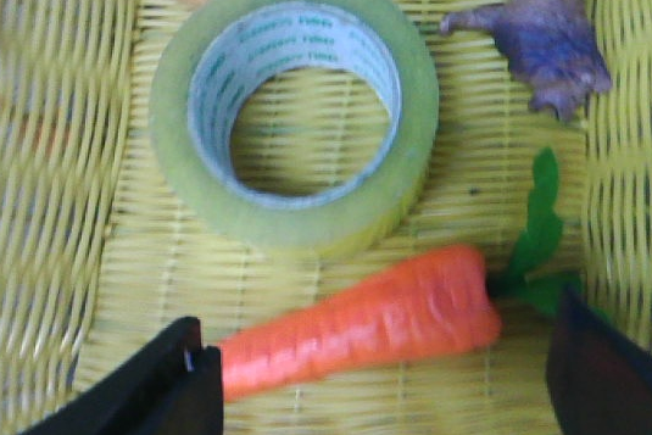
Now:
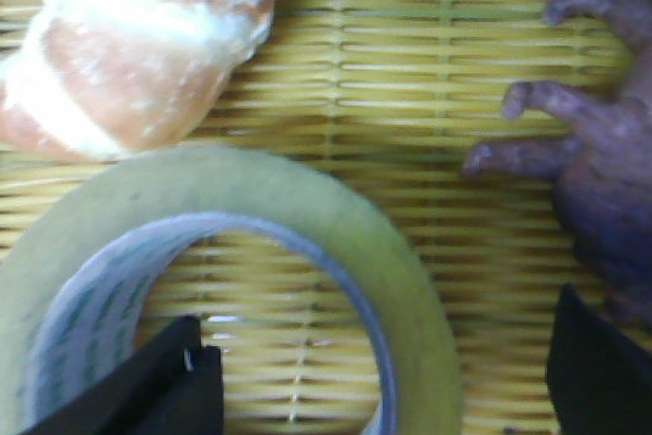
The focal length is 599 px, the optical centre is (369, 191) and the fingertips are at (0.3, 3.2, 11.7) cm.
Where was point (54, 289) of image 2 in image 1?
[207, 42]
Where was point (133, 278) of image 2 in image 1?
[238, 78]
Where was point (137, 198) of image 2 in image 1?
out of view
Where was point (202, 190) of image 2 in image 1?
out of view
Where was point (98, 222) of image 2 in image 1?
[233, 7]
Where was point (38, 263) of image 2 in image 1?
[199, 29]
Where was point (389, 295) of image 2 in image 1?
[396, 39]
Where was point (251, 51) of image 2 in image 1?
out of view
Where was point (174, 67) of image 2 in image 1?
out of view
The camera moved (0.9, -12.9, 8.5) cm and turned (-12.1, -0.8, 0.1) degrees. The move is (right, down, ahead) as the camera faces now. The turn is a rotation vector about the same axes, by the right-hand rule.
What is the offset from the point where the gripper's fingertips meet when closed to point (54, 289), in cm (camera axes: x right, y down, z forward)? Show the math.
Match in image 1: (207, 42)
Lens distortion: small
Without the rotation = (207, 42) rotated by (12.1, 0.8, -0.1) degrees = (203, -101)
Parallax in y = -101 - 289 = -390 px
Pixels from centre = -101 - 191 = -292 px
Depth = (focal length * move down - pixels from centre * move ahead) / parallax = (599 * (-12.9) - (-292) * 8.5) / (-390) = (-7727.1 - (-2482)) / (-390) = -5245.1 / (-390) = 13.4 cm
Right of the camera = (x - centre x) * depth / focal length = (54 - 369) * 13.4 / 599 = -7.0 cm
Down from the camera = (y - centre y) * depth / focal length = (289 - 191) * 13.4 / 599 = 2.2 cm
From the fingertips = (right, down, depth) - fingertips = (-7.0, 2.2, 13.4) - (0.3, 3.2, 11.7) = (-7.3, -1.0, 1.7) cm
Between the fingers? no
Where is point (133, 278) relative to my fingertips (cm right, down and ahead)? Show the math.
Match in image 1: (238, 78)
Lens distortion: small
Without the rotation = (238, 78) rotated by (12.1, 0.8, -0.1) degrees = (238, -60)
Parallax in y = -60 - 278 = -338 px
Pixels from centre = -60 - 191 = -251 px
Depth = (focal length * move down - pixels from centre * move ahead) / parallax = (599 * (-12.9) - (-251) * 8.5) / (-338) = (-7727.1 - (-2133.5)) / (-338) = -5593.6 / (-338) = 16.5 cm
Right of the camera = (x - centre x) * depth / focal length = (133 - 369) * 16.5 / 599 = -6.5 cm
Down from the camera = (y - centre y) * depth / focal length = (278 - 191) * 16.5 / 599 = 2.4 cm
From the fingertips = (right, down, depth) - fingertips = (-6.5, 2.4, 16.5) - (0.3, 3.2, 11.7) = (-6.8, -0.8, 4.8) cm
Between the fingers? no
